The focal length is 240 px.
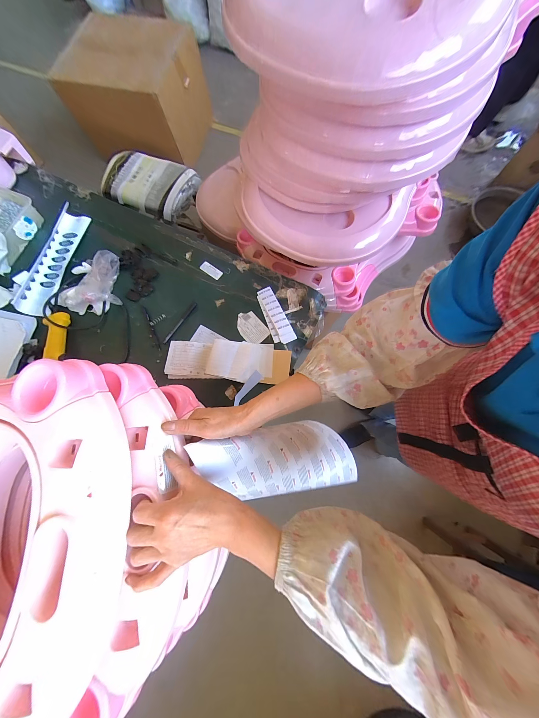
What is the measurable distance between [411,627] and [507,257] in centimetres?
33.5

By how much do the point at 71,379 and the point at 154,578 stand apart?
9.78 inches

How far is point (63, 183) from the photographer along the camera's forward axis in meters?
0.754

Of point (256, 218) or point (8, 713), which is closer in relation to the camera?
point (8, 713)

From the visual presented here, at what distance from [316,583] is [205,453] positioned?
193mm

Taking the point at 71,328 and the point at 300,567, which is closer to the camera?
the point at 300,567

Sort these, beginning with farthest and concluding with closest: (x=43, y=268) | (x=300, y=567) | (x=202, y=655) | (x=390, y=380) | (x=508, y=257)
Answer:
(x=202, y=655) > (x=43, y=268) > (x=390, y=380) > (x=300, y=567) > (x=508, y=257)

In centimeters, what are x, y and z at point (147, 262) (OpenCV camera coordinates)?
(-35.3, -27.9, 68.4)

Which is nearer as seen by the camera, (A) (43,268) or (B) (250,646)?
(A) (43,268)

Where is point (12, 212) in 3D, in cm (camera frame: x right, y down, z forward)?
(-77.8, -44.3, 71.8)

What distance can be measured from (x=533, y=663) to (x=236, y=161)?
127.5 centimetres

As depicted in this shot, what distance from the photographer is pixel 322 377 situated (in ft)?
1.154

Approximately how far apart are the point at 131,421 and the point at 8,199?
904 mm

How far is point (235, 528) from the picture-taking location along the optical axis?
267 mm

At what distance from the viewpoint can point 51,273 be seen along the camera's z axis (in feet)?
2.255

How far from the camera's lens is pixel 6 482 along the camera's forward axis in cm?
38.3

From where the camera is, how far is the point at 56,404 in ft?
0.914

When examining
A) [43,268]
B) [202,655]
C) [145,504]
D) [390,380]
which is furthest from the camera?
[202,655]

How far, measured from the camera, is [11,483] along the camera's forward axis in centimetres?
38.6

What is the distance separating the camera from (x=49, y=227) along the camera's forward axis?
738 mm

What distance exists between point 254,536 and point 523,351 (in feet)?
1.070

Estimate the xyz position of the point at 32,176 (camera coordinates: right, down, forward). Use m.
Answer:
(-0.767, -0.592, 0.767)

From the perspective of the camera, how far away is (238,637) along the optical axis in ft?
3.896
